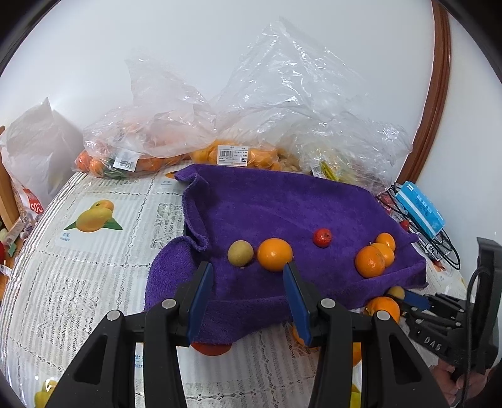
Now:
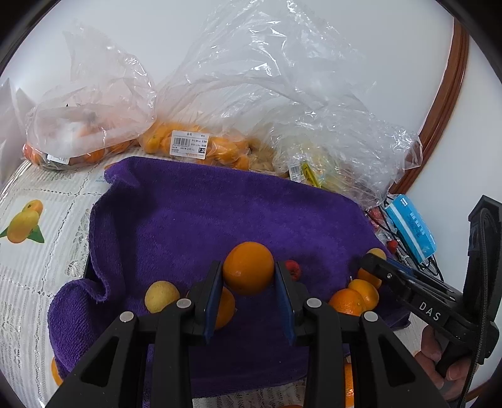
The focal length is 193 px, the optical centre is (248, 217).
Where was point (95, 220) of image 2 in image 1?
[186, 202]
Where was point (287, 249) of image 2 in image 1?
[319, 224]
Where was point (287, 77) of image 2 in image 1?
[308, 104]
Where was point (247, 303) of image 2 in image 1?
[298, 258]
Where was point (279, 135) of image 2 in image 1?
[302, 143]
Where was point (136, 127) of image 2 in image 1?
[201, 141]
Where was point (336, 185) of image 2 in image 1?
[350, 177]
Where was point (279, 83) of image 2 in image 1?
[303, 109]
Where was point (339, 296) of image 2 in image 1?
[363, 252]
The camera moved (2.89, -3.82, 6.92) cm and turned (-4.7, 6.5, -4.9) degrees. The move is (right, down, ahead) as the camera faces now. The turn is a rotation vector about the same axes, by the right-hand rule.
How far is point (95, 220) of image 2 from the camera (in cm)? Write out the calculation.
Match in image 1: (186, 202)
Lens distortion: too large to triangulate
Depth ≈ 10.6 cm
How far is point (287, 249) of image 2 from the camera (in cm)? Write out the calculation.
Match in image 1: (319, 224)
Lens distortion: small
Without the rotation = (319, 224) rotated by (4.7, -6.5, 4.9) degrees = (295, 213)
Disparity in y = 213 - 249 = -36 px
Pixels from centre = 213 - 217 = -4 px
Depth = (focal length · move down - pixels from centre · move ahead) / disparity = (193 · (-3.82) - (-4) · 6.92) / (-36) = (-737.26 - (-27.68)) / (-36) = -709.58 / (-36) = 19.7 cm
